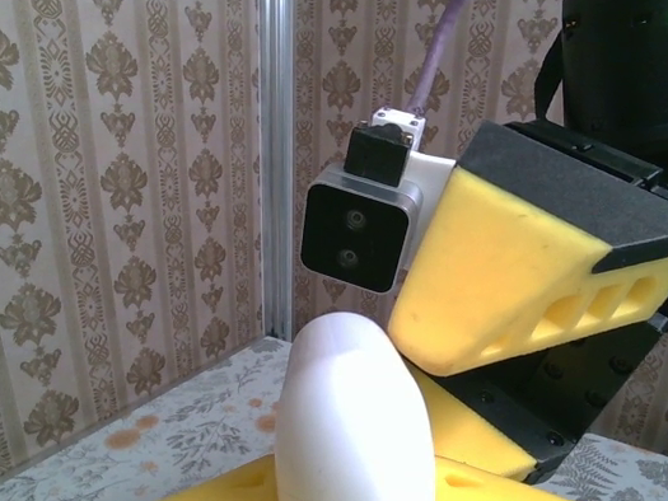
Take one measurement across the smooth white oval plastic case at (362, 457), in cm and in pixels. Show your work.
True size ~ 2.0 cm
Edges: (275, 457), (433, 457)
Apparent size = 433 - 275 = 158 px
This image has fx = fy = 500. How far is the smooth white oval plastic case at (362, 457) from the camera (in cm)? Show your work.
Depth = focal length * true size / apparent size = 500 * 2.0 / 158 = 6.3 cm
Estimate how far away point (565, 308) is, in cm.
9.8
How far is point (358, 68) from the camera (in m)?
0.747
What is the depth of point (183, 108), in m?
0.684
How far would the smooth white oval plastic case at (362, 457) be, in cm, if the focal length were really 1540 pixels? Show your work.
Depth = focal length * true size / apparent size = 1540 * 2.0 / 158 = 19.5 cm
